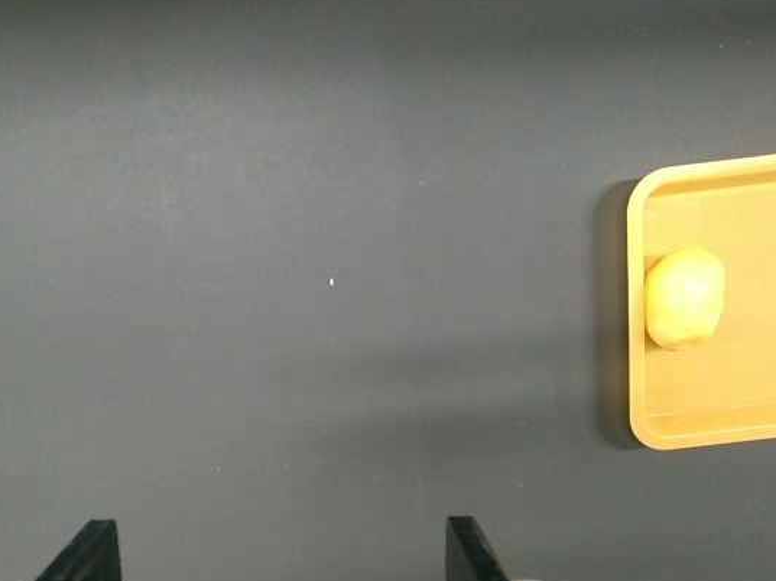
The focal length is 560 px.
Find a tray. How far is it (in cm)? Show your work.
Pixel: (708, 393)
Edge pixels: (702, 164), (702, 444)
Size in pixels = 444 - 164 = 280 px
Actual size ≈ 26.4 cm
Depth = focal length × actual size / size in pixels = 560 × 26.4 / 280 = 52.8 cm
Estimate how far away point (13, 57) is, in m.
0.50
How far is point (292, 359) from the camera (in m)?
0.55
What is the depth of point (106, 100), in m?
0.50
